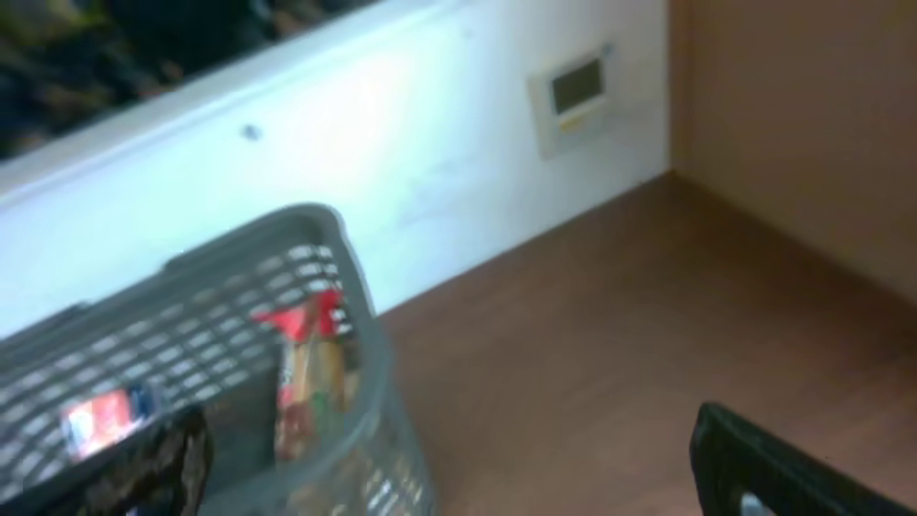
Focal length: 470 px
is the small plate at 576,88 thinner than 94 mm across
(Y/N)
N.

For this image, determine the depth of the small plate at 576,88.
63.8 cm.

